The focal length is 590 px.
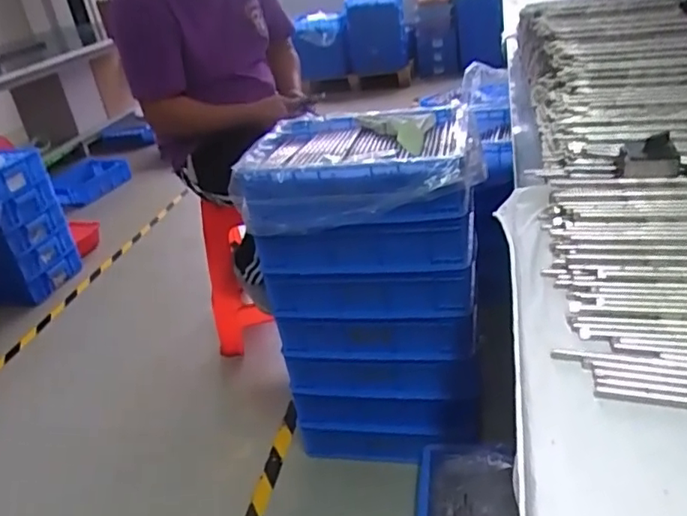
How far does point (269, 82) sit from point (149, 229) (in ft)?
4.607

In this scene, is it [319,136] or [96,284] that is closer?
[319,136]

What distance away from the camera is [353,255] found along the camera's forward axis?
107.5 cm

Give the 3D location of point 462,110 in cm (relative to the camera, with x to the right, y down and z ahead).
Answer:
(22.0, -27.3, 110.0)

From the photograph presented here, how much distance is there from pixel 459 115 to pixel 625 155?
18.73 inches

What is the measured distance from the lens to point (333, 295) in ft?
3.721

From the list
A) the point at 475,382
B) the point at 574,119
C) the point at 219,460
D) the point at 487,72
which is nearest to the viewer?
the point at 574,119

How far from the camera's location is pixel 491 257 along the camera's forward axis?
1.487m

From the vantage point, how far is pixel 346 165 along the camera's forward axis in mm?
1049

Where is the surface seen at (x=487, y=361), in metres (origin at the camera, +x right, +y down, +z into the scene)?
(0.317, 0.228, 1.310)

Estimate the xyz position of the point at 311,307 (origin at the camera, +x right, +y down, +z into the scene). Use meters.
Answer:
(-0.062, 0.096, 1.163)

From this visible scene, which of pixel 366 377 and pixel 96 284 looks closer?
pixel 366 377

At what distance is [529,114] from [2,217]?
6.370 feet

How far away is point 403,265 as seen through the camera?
1063 mm

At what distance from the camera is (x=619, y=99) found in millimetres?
797

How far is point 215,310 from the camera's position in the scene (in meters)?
1.758

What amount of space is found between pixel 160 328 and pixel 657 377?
1780 millimetres

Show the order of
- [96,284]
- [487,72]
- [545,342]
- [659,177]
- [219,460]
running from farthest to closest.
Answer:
[487,72] → [96,284] → [219,460] → [659,177] → [545,342]

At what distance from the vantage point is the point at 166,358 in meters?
1.885

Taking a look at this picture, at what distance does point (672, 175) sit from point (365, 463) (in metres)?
0.956

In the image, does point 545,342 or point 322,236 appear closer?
point 545,342

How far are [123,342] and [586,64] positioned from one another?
1692 mm

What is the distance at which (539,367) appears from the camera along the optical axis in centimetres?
48.1
